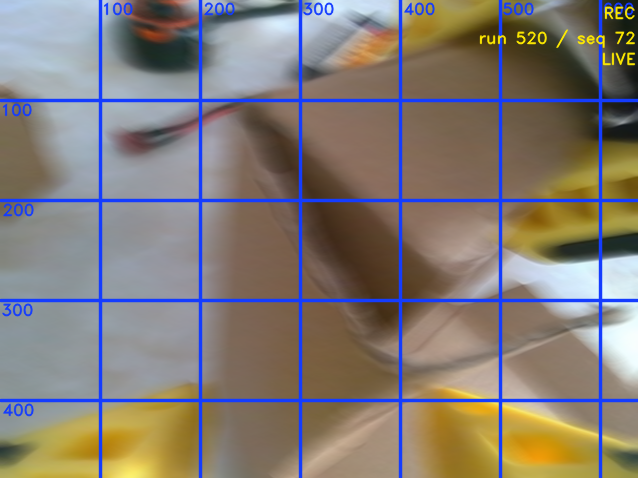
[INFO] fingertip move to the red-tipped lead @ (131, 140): 4.4 inches to the left, 1.0 inches up, 7.3 inches forward
